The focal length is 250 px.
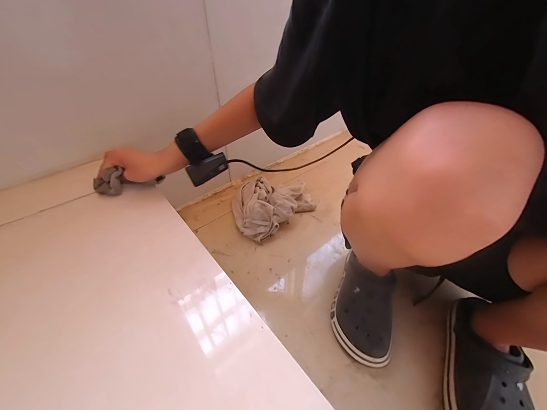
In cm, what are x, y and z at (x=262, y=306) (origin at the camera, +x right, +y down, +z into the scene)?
(-2.4, 21.3, 52.2)

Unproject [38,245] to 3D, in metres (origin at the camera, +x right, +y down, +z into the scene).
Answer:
(-0.365, 0.064, 0.388)

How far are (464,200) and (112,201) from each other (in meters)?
0.489

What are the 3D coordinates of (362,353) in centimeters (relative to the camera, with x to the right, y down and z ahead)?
(14.9, 24.9, 41.9)

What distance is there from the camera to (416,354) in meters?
0.467

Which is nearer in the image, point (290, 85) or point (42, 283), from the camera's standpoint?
point (290, 85)

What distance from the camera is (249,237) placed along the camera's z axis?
0.664m

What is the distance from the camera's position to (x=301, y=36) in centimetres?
24.5

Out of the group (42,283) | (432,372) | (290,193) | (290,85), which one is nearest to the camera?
(290,85)

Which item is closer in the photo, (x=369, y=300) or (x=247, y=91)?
(x=247, y=91)

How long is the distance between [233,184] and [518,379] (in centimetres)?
76.6

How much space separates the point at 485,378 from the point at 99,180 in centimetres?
69.7

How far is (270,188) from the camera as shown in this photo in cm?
77.7

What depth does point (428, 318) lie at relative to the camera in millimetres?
500

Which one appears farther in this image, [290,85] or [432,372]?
[432,372]

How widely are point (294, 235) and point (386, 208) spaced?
19.42 inches

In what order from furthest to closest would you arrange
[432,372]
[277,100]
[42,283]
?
[432,372] > [42,283] > [277,100]

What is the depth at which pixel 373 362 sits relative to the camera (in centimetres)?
41.4

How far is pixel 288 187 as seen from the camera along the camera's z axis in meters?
0.748

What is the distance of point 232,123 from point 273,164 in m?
0.532

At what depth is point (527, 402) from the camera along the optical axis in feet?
1.184

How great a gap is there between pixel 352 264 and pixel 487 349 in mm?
246

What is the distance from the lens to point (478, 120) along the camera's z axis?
158 mm
